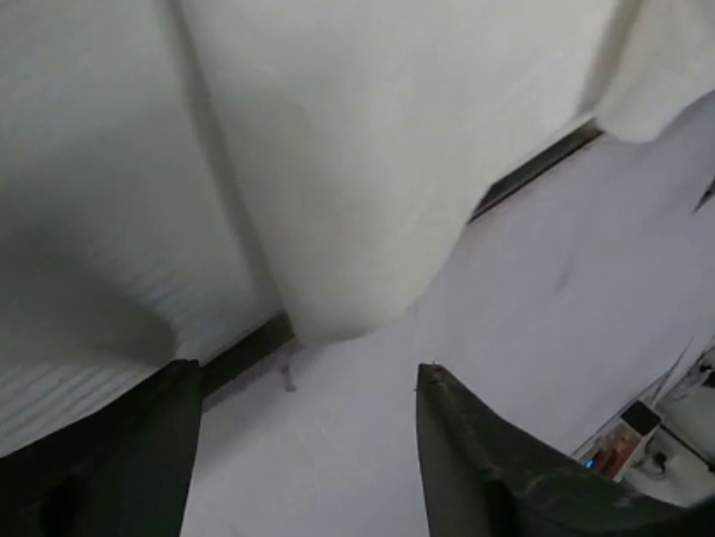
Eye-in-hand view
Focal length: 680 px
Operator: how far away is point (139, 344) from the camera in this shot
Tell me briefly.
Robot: 13.2 centimetres, roughly.
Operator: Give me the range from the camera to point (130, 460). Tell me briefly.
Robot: That's 9.6 centimetres.
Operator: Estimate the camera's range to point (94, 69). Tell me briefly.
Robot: Close to 9.1 centimetres.
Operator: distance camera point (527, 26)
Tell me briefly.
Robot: Somewhere near 15.3 centimetres.
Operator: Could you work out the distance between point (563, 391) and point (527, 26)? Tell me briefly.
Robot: roughly 32.2 centimetres
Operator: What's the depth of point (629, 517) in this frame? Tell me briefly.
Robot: It's 6.6 centimetres away.
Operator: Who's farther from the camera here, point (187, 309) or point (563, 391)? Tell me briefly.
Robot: Point (563, 391) is further away.
